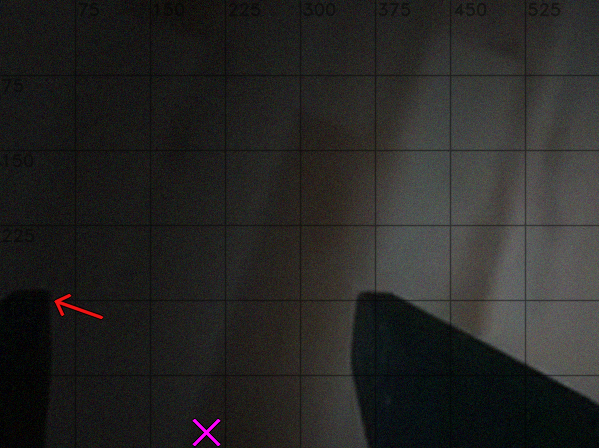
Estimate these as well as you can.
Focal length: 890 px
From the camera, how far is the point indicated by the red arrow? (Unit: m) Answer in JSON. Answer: {"estimate_m": 0.322}
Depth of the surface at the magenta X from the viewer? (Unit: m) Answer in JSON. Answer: {"estimate_m": 0.318}
